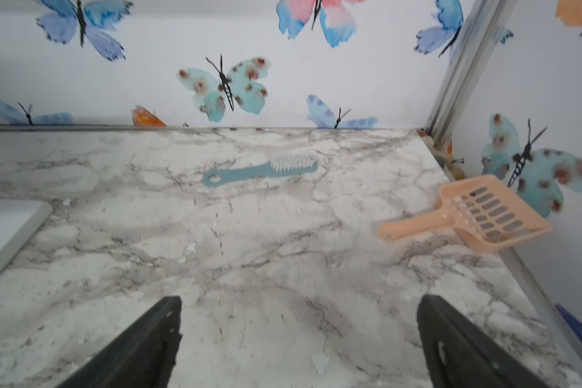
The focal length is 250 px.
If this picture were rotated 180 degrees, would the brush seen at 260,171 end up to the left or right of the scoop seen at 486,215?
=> Right.
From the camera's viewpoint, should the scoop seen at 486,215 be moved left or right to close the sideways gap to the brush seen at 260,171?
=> Left.
